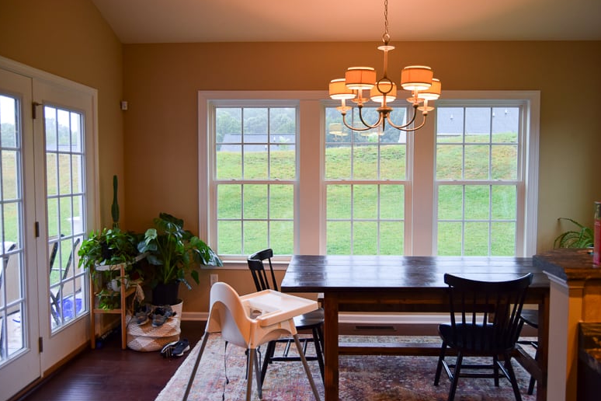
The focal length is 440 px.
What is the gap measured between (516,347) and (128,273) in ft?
9.62

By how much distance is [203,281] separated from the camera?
4151 mm

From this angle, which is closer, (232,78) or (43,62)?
(43,62)

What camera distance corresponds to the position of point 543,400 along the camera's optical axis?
2.49 meters

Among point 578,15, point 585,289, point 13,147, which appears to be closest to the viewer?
point 585,289

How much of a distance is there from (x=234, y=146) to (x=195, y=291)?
1424mm

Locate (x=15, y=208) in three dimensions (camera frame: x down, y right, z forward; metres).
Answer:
(0.05, -1.76, 2.71)

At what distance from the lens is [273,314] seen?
2.13 metres

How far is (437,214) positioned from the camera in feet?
13.5

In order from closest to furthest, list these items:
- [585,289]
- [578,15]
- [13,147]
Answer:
[585,289]
[13,147]
[578,15]

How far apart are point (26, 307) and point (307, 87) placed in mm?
2771

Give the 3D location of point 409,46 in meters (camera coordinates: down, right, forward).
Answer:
(-1.39, 0.98, 3.95)

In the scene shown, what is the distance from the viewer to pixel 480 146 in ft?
13.4

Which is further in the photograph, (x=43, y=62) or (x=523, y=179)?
(x=523, y=179)

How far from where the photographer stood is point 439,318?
408cm

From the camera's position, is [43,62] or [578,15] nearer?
[43,62]

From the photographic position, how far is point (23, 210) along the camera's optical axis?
276 centimetres

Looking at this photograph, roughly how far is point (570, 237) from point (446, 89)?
173 centimetres

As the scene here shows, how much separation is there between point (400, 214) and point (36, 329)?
3.05m

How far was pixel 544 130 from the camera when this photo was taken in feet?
12.9

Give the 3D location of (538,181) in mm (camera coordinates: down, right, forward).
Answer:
(-171, 2137, 3953)

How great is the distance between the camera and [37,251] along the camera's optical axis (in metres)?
2.91

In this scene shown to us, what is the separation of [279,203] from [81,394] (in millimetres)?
2190
